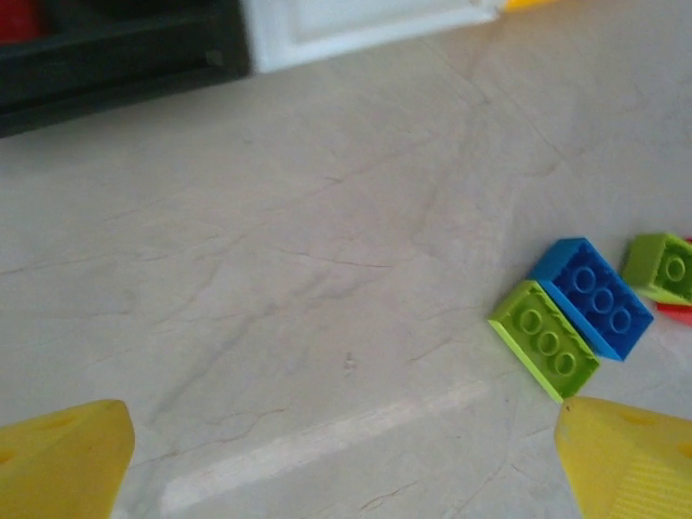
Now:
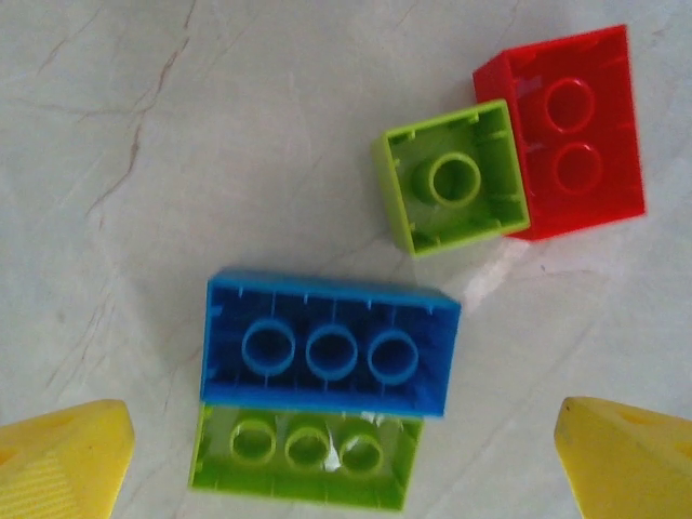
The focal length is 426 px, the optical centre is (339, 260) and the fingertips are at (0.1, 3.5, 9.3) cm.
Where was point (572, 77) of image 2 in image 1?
out of view
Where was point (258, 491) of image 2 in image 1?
[521, 347]
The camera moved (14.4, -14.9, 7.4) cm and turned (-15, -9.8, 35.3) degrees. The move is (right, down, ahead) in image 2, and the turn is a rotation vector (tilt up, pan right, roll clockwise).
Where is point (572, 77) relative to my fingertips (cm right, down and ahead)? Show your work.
Match in image 1: out of view, so can't triangulate
Depth by eye ≈ 11.1 cm
Right of the camera = (x - centre x) · depth / focal length = (572 - 339) · 11.1 / 426 = 6.1 cm
Down from the camera = (y - centre y) · depth / focal length = (77 - 260) · 11.1 / 426 = -4.8 cm
From the fingertips = (right, down, depth) - fingertips = (6.1, -4.8, 11.1) - (0.1, 3.5, 9.3) = (6.0, -8.3, 1.8) cm
Between the fingers? no
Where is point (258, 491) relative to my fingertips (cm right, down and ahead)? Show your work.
Match in image 1: (521, 347)
Lens distortion: small
With the camera's turn undone = (521, 347) rotated by (15, 9.8, -35.3) degrees = (599, 85)
Parallax in y = 85 - 491 = -406 px
Pixels from centre = 85 - 260 = -175 px
Depth = (focal length · move down - pixels from centre · move ahead) / parallax = (426 · (-14.9) - (-175) · 7.4) / (-406) = (-6347.4 - (-1295)) / (-406) = -5052.4 / (-406) = 12.4 cm
Right of the camera = (x - centre x) · depth / focal length = (258 - 339) · 12.4 / 426 = -2.4 cm
Down from the camera = (y - centre y) · depth / focal length = (491 - 260) · 12.4 / 426 = 6.7 cm
From the fingertips = (right, down, depth) - fingertips = (-2.4, 6.7, 12.4) - (0.1, 3.5, 9.3) = (-2.5, 3.2, 3.1) cm
Between the fingers? no
